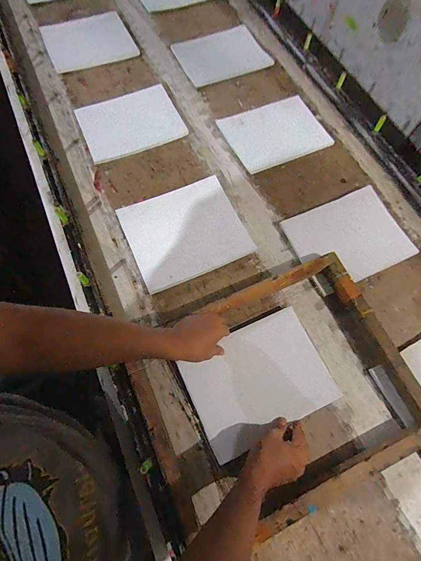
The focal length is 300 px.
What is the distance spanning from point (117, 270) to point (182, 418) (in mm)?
349

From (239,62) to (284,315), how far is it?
0.794 meters

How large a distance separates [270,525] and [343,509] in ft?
0.486

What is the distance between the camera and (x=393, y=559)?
51.8cm

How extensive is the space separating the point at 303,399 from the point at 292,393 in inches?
0.94

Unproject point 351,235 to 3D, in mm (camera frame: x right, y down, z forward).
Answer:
(342, -109, 736)

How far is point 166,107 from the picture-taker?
2.800 ft

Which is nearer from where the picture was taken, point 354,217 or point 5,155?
point 354,217

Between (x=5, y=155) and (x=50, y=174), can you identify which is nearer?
(x=50, y=174)

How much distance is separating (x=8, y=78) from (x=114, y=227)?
57.8 centimetres

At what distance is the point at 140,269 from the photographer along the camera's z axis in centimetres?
69.9

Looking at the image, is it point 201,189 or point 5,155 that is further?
point 5,155

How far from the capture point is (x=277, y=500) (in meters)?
0.516

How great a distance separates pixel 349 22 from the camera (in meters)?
1.101

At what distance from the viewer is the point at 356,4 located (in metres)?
1.054

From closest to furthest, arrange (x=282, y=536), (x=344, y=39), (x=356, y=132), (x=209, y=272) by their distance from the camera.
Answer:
(x=282, y=536) < (x=209, y=272) < (x=356, y=132) < (x=344, y=39)

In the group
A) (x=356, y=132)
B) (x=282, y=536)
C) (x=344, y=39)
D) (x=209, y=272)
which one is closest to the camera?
(x=282, y=536)

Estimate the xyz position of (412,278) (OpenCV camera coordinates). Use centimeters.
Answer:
(47.5, -0.4, 71.1)

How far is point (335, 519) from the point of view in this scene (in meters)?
0.534

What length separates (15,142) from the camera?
4.156 feet

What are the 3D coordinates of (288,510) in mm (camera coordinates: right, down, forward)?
(130, 384, 504)

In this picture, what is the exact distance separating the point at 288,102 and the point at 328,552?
1.050 m

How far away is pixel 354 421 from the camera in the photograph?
1.961ft
